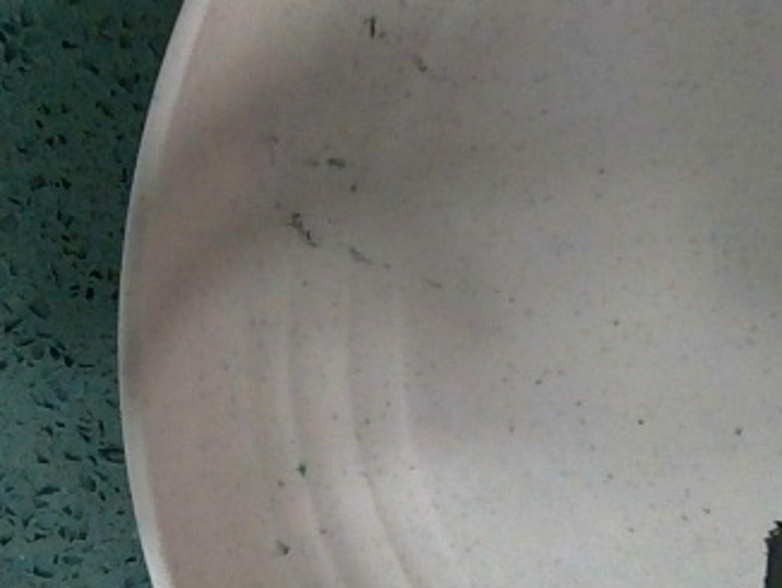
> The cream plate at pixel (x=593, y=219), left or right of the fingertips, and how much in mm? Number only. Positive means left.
-37
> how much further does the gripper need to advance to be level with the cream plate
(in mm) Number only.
55
